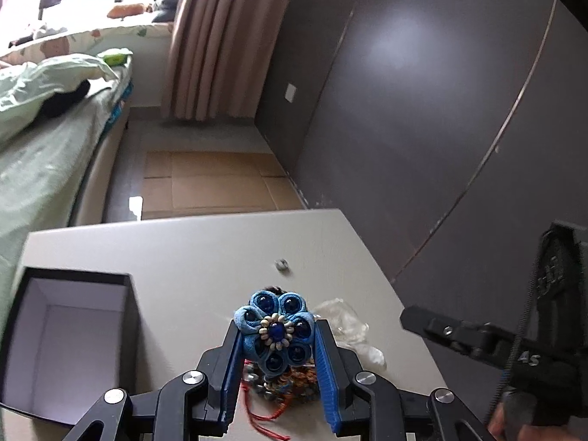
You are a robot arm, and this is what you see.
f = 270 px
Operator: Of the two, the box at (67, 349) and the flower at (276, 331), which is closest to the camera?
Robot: The flower
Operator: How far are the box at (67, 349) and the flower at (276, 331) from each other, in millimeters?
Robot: About 191 mm
